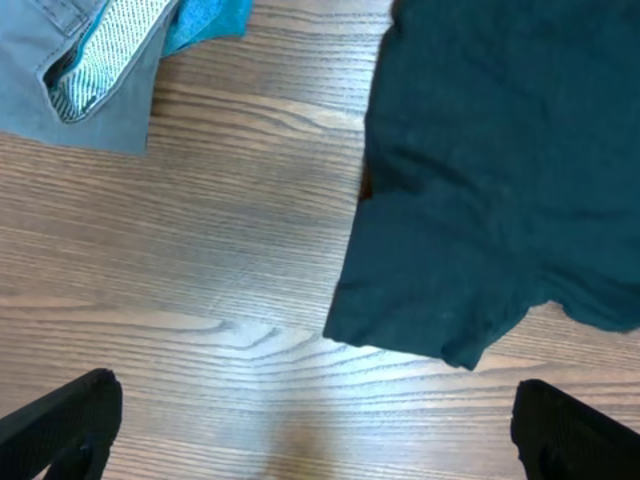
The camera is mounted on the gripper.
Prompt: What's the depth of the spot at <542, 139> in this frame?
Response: Around 27.9 cm.

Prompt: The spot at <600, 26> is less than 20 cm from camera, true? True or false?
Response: false

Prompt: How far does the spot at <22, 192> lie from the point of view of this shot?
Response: The spot at <22, 192> sits about 28.9 cm away.

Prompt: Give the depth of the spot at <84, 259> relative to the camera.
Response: About 30.5 cm.

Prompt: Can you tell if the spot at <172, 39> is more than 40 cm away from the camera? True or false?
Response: false

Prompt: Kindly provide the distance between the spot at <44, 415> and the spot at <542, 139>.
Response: Approximately 29.7 cm.

